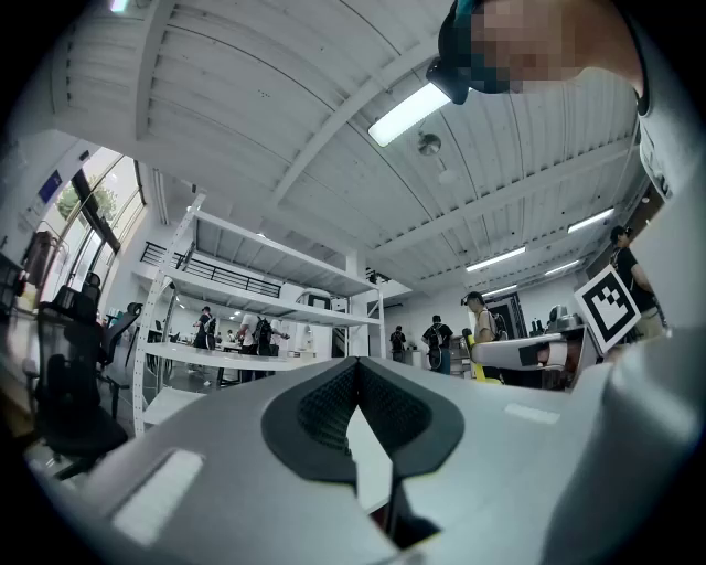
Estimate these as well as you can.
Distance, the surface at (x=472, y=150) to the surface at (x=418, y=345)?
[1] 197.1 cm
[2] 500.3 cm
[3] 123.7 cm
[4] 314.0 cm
2
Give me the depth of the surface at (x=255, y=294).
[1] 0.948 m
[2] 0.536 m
1
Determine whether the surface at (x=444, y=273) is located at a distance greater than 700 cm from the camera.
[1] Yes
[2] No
2
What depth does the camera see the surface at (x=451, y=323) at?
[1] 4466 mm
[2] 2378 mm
1
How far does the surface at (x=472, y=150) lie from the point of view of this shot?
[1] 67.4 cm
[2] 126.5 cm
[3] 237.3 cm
2
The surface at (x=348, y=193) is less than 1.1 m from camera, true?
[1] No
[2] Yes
1
